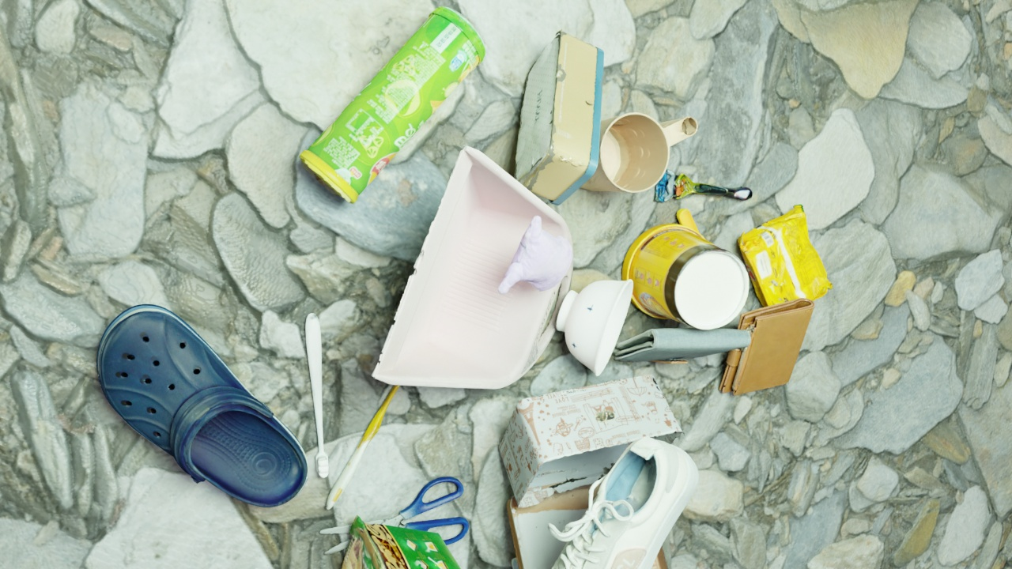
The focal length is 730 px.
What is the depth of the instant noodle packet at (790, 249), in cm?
94.9
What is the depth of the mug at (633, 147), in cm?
81.8
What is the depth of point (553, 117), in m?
0.733
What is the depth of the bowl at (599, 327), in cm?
84.2
